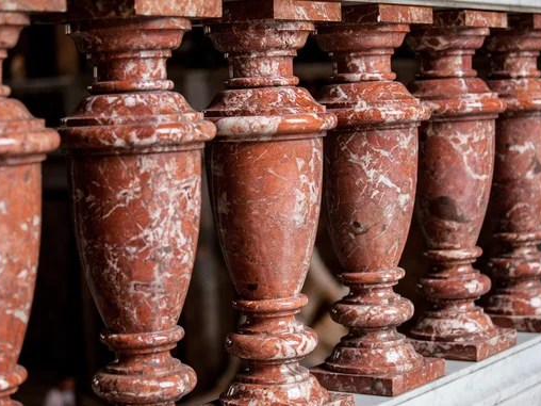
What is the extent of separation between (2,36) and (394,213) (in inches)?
40.3

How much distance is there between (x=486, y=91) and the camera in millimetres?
2816

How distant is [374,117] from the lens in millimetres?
2418

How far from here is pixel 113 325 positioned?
2.03 m

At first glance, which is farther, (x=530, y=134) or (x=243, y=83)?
(x=530, y=134)

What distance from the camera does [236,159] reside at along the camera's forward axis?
85.1 inches

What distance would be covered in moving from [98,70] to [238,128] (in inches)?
11.0

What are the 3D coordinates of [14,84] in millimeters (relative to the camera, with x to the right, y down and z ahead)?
(-1918, -885, 8894)

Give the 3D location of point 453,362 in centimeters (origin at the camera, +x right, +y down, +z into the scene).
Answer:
(43, 38, 284)

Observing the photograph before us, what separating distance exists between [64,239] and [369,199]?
19.3ft

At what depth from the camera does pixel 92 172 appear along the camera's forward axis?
1.94 metres

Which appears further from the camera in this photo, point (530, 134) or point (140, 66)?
point (530, 134)

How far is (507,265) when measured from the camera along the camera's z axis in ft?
10.4

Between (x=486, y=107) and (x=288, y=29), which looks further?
(x=486, y=107)

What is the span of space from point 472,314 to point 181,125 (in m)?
1.24

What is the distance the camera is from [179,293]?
2.03 meters

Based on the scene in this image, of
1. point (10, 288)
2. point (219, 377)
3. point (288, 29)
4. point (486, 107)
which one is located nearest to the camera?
point (10, 288)

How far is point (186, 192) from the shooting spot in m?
1.99

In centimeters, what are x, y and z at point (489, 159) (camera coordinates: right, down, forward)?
(52, -10, 282)

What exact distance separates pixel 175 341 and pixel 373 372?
25.3 inches

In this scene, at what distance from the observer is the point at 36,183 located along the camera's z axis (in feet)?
5.88

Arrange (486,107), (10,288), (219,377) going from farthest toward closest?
(219,377)
(486,107)
(10,288)

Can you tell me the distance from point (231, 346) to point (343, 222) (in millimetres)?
389
